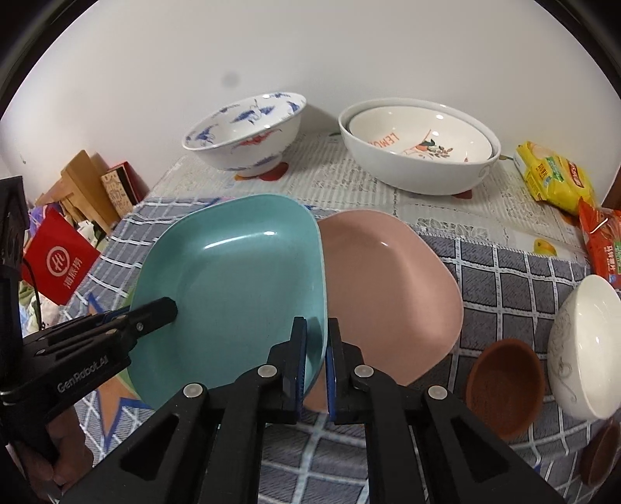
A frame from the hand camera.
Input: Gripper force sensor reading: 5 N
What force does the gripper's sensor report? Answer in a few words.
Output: 5 N
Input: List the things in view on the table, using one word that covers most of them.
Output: Tableware
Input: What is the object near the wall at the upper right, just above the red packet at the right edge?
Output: A yellow packet
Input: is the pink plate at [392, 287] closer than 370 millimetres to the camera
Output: Yes.
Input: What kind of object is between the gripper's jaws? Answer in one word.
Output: Dish
